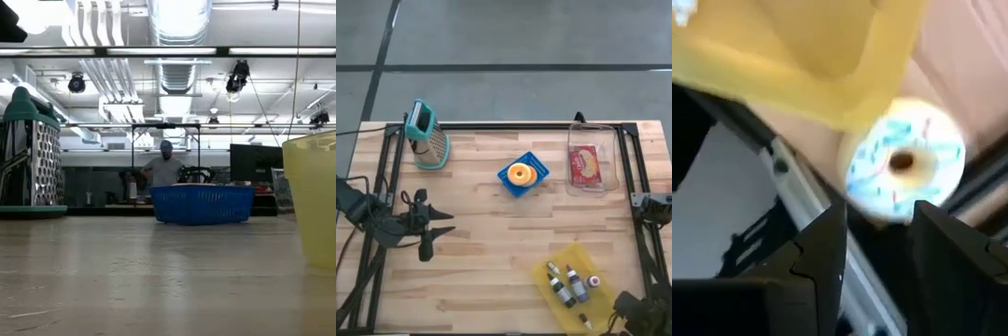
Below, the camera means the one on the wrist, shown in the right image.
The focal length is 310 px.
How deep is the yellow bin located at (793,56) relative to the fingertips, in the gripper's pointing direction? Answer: 10 centimetres
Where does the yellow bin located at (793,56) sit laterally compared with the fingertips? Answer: left by 5 centimetres
